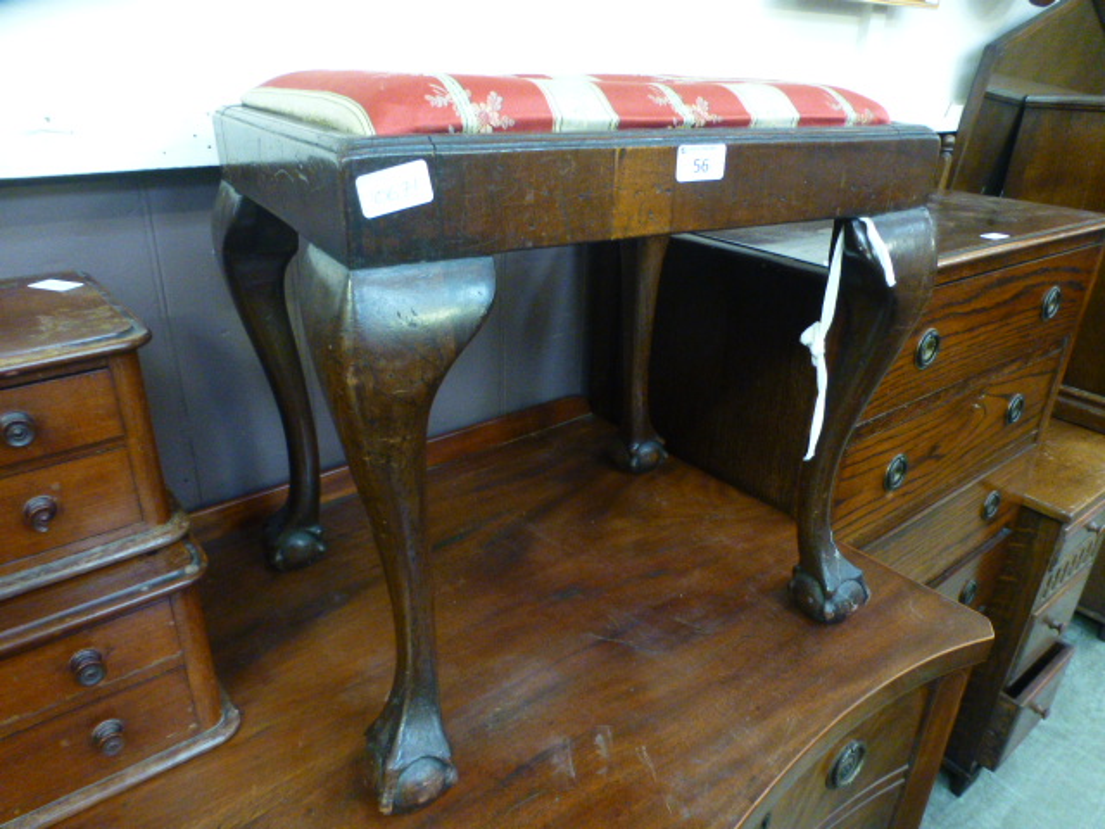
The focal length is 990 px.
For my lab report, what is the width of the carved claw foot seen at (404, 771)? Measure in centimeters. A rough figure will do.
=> around 5 centimeters
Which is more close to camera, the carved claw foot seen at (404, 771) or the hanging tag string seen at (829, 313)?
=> the carved claw foot
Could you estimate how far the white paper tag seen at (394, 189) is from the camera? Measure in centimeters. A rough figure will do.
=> around 52 centimeters
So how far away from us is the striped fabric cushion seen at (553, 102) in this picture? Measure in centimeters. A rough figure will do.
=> around 59 centimeters
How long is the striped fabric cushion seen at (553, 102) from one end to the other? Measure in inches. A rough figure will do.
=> around 15 inches
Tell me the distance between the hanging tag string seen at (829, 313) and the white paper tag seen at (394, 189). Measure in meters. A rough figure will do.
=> around 0.38 meters
